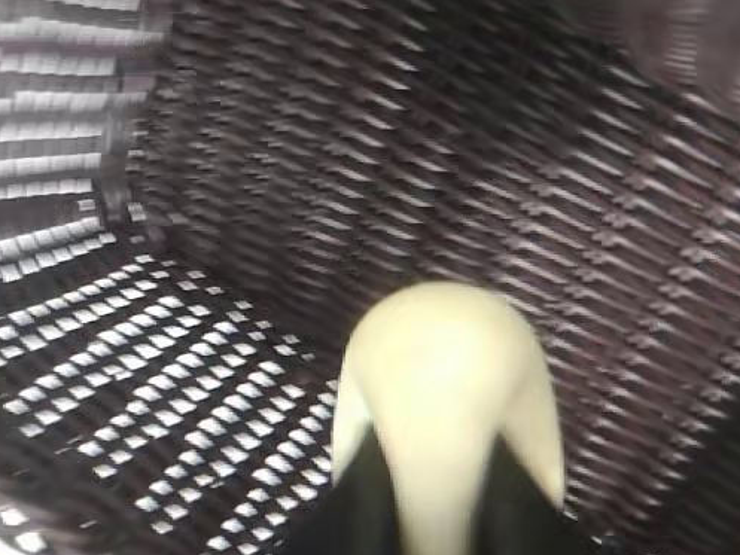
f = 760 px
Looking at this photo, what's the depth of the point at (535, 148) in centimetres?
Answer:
around 22.0 centimeters
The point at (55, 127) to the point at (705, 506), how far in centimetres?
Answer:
around 22.9 centimeters
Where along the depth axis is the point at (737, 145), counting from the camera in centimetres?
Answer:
around 20.5 centimeters
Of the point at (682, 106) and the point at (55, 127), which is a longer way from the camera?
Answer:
the point at (55, 127)
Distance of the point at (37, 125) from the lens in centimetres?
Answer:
around 24.2 centimeters
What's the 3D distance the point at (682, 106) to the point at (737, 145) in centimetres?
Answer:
around 1.8 centimeters
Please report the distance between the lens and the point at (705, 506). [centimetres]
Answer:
around 22.3 centimeters
